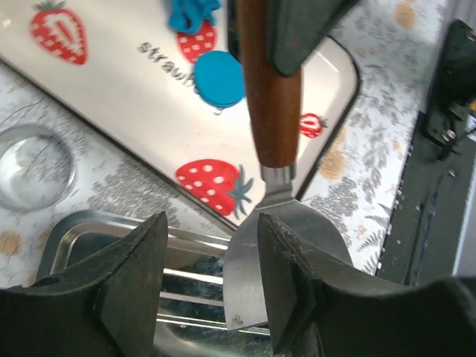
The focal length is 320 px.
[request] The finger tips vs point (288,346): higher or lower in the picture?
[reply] Higher
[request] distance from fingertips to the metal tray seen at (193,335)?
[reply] 216 mm
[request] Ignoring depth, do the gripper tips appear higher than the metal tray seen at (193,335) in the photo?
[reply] Yes
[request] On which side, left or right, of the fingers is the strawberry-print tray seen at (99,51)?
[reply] Left
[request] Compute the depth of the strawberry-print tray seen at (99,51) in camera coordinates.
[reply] 313 mm
